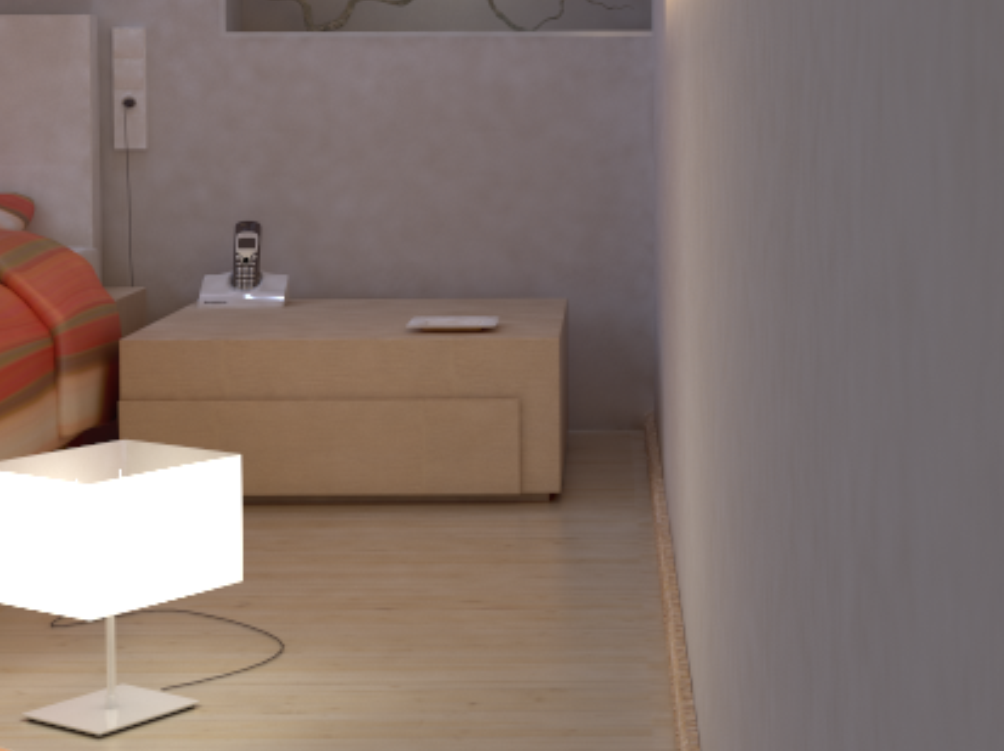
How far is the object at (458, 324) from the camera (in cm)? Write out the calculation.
Endpoints: (407, 323), (498, 323)
True size ≈ 18.4 cm
Size in pixels = 498 − 407 = 91 px
Focal length ≈ 2160 px
Depth = focal length × true size ÷ size in pixels = 2160 × 18.4 ÷ 91 = 436.7 cm
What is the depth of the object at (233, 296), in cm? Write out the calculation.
Endpoints: (200, 288), (286, 291)
True size ≈ 19.7 cm
Size in pixels = √((286 − 200)² + (291 − 288)²) = 86 px
Depth = focal length × true size ÷ size in pixels = 2160 × 19.7 ÷ 86 = 494.8 cm
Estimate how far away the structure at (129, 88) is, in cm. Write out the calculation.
Endpoints: (128, 26), (131, 151)
True size ≈ 29.5 cm
Size in pixels = √((131 − 128)² + (151 − 26)²) = 125 px
Depth = focal length × true size ÷ size in pixels = 2160 × 29.5 ÷ 125 = 509.8 cm
